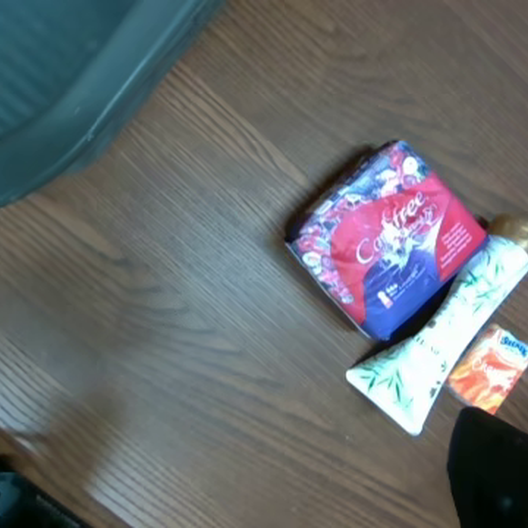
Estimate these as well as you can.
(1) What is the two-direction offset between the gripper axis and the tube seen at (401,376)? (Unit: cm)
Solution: right 17.7 cm, down 19.0 cm
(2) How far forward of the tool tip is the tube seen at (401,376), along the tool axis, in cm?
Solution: 25.1 cm
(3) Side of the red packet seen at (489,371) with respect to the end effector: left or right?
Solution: right
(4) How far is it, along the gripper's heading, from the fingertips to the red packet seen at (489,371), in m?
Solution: 0.271 m
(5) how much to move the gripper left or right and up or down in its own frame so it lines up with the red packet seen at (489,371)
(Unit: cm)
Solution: right 26.7 cm, down 20.2 cm
